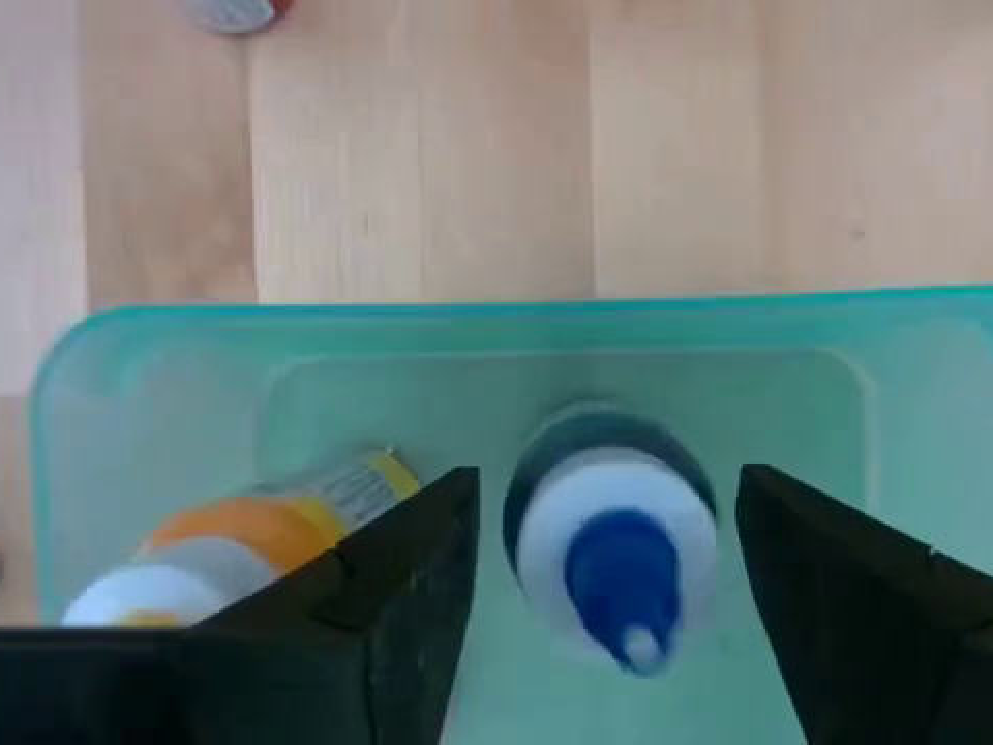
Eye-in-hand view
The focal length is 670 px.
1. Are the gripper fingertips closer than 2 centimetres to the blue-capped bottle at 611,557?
nope
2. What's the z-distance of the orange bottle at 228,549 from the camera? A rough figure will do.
10 centimetres
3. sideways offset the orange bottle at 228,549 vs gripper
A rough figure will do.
left: 6 centimetres
